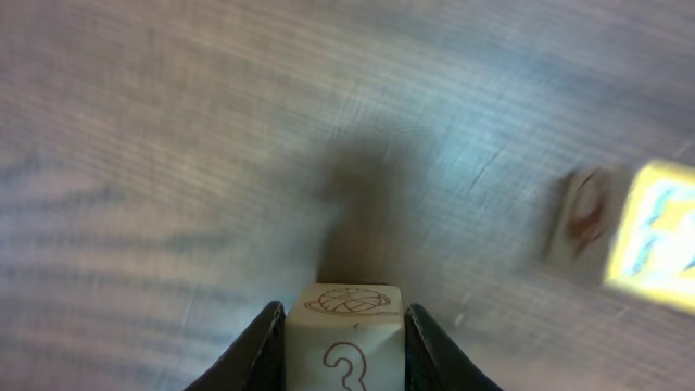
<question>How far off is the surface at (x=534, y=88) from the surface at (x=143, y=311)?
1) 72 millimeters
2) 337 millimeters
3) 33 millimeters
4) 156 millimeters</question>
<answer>4) 156 millimeters</answer>
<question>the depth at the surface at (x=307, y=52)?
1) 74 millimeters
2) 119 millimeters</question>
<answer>2) 119 millimeters</answer>
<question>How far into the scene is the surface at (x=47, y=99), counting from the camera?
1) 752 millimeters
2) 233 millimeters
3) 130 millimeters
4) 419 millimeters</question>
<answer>3) 130 millimeters</answer>
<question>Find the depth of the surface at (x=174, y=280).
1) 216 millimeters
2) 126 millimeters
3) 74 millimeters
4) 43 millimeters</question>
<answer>2) 126 millimeters</answer>
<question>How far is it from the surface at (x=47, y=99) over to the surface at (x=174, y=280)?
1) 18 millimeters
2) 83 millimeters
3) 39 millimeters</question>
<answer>2) 83 millimeters</answer>
